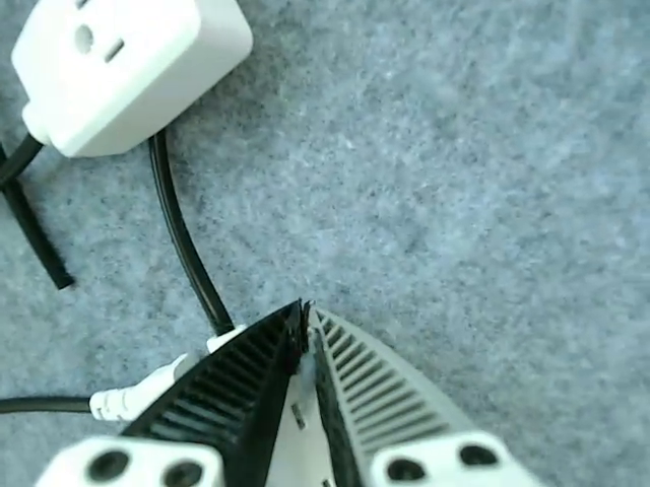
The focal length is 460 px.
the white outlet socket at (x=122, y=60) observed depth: 9.0 cm
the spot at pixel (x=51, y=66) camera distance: 9.6 cm
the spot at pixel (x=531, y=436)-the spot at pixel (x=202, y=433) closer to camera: the spot at pixel (x=202, y=433)
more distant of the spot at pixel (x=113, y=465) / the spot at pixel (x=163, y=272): the spot at pixel (x=163, y=272)
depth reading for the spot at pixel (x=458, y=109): 10.2 cm
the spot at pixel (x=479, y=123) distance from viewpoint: 10.2 cm
